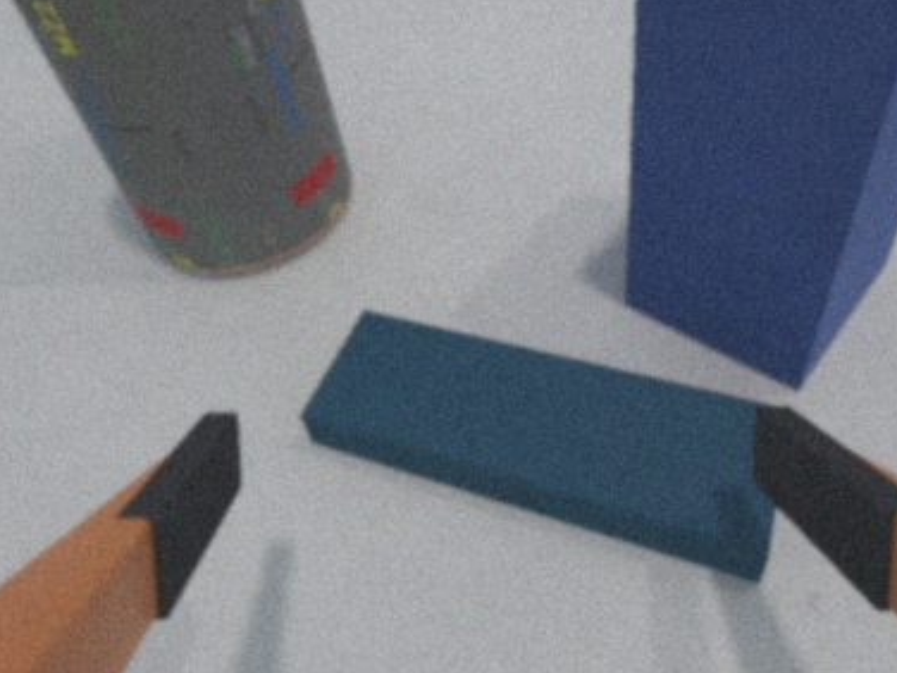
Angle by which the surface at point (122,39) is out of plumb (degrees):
0 deg
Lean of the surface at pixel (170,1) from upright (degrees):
0 deg
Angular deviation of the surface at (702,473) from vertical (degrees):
90 deg
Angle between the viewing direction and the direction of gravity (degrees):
40 deg
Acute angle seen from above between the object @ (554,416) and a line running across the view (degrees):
22 deg
